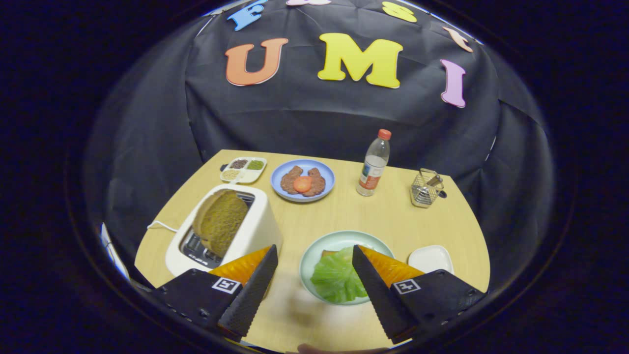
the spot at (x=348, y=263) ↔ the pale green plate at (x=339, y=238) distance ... 78 mm
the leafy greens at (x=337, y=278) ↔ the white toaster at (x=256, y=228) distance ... 193 mm
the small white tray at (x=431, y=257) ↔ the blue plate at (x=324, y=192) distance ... 374 mm
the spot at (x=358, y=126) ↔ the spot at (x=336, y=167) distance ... 251 mm
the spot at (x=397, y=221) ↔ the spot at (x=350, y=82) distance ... 637 mm
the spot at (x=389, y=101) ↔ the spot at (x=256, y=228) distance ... 718 mm
